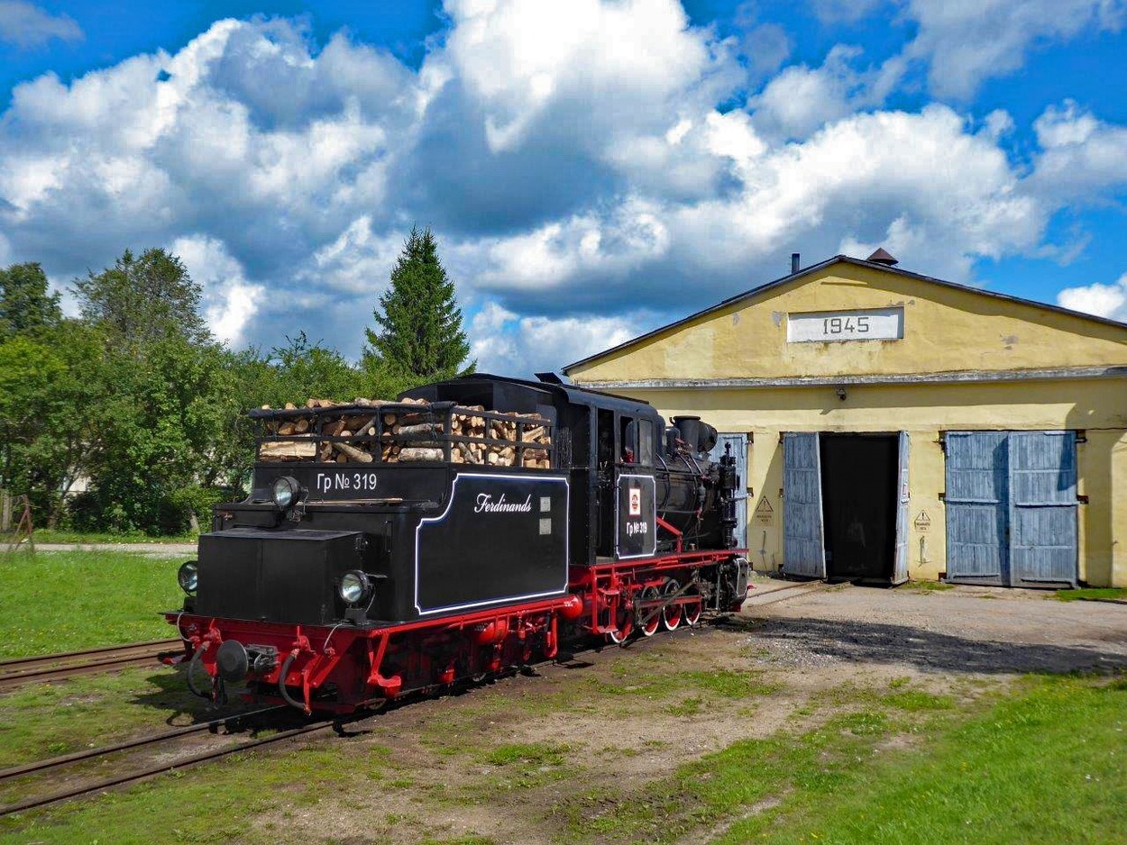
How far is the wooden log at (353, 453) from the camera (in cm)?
843.8
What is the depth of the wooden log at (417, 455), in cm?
809.4
